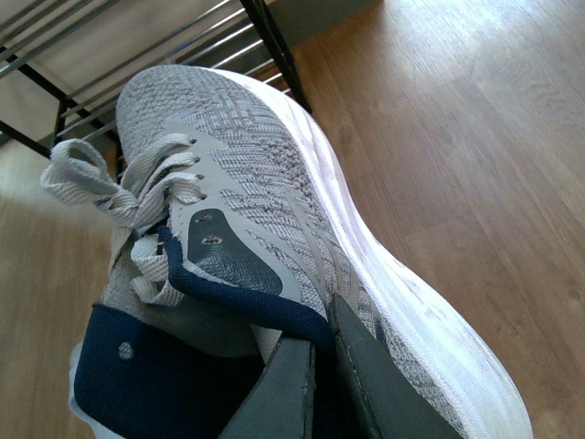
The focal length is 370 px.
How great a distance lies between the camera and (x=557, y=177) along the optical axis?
53.7 cm

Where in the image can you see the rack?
[274, 36]

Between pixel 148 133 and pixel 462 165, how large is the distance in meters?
0.547

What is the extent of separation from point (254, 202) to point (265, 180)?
1.6cm

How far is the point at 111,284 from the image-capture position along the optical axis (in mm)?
131

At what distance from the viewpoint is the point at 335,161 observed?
187 millimetres

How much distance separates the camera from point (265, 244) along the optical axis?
10.0 cm

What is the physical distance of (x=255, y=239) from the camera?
10.2cm

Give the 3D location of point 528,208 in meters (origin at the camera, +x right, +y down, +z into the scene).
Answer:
(0.350, -0.022, 0.535)

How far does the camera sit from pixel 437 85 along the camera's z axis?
0.673m

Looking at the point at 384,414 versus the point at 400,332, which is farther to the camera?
the point at 400,332

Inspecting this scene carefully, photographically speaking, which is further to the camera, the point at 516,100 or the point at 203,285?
the point at 516,100

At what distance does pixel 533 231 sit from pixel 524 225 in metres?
0.015

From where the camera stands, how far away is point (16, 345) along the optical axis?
804 millimetres

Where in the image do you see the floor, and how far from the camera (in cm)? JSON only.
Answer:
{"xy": [458, 119], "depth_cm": 63.0}

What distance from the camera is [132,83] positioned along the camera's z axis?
198mm

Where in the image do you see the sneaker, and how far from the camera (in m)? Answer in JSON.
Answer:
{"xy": [274, 209], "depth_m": 0.119}

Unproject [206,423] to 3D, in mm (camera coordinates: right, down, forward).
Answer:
(-29, 67, 121)

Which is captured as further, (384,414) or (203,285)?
(203,285)

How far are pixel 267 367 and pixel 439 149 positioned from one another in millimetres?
626
